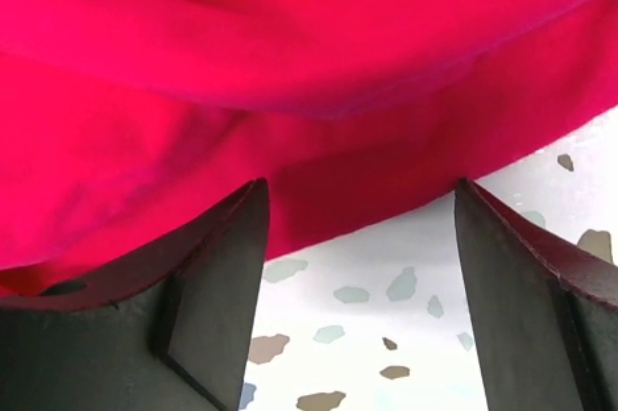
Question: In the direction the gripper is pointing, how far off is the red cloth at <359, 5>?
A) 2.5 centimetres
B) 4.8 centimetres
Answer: A)

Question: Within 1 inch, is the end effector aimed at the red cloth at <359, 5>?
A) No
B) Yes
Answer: A)

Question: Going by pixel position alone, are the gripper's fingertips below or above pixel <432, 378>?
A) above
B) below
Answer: A)

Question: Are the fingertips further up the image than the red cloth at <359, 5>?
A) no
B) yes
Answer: A)

